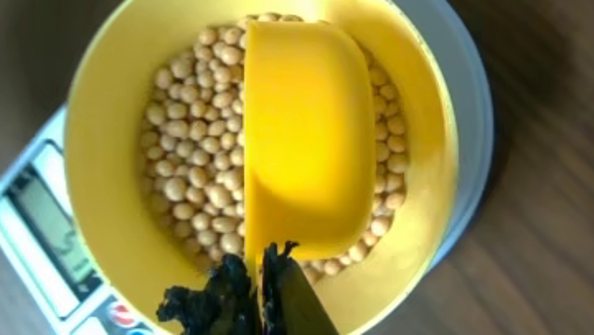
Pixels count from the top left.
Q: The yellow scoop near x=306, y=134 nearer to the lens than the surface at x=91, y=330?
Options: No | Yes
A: Yes
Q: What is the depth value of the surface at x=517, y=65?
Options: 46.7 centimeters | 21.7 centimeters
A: 21.7 centimeters
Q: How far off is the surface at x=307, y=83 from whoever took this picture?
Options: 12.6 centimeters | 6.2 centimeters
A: 12.6 centimeters
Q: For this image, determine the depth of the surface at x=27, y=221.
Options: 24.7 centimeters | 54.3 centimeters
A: 24.7 centimeters
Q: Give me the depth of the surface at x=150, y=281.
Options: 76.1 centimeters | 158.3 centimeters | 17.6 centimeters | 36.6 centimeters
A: 17.6 centimeters
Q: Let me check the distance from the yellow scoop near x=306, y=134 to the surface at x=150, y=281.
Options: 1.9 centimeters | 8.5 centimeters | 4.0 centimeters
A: 8.5 centimeters
